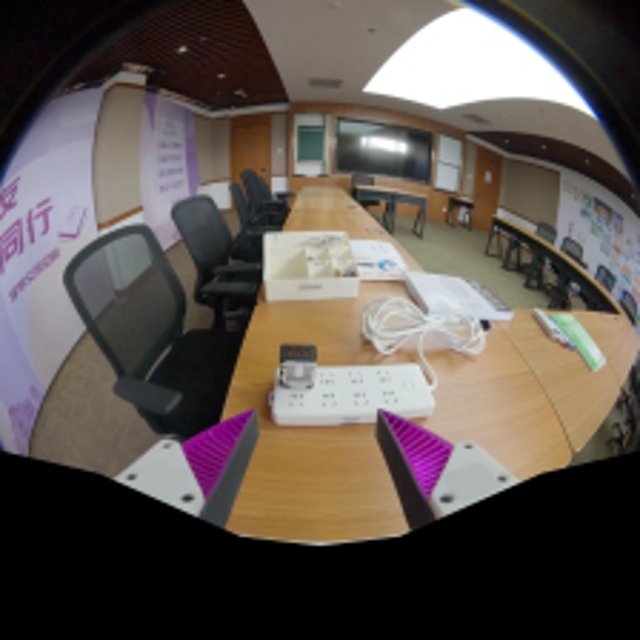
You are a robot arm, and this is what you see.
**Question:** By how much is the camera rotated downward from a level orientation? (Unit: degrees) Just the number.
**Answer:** 35

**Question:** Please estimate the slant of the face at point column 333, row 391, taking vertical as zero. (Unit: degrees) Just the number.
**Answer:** 89

